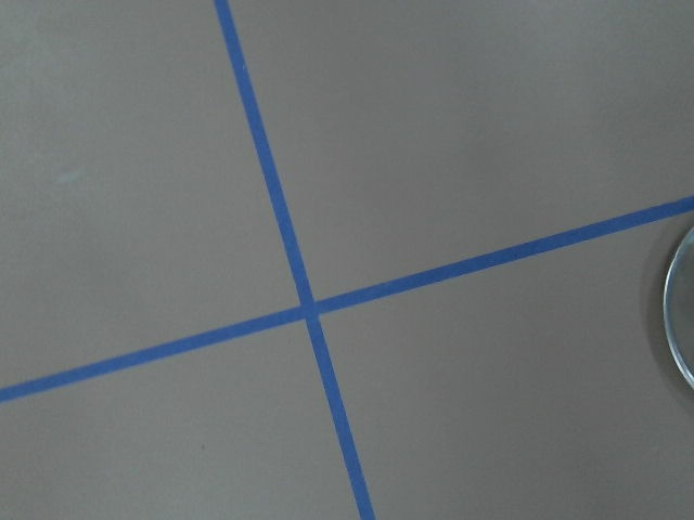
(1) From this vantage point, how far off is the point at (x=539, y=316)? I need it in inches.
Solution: 14.3 in
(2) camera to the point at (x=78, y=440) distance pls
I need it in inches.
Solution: 14.6 in
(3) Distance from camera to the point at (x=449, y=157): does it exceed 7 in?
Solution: Yes
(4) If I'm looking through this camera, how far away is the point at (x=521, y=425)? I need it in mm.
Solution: 363 mm
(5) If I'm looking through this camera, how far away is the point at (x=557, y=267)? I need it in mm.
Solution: 363 mm
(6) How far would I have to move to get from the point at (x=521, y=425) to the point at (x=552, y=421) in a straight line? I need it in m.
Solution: 0.023 m
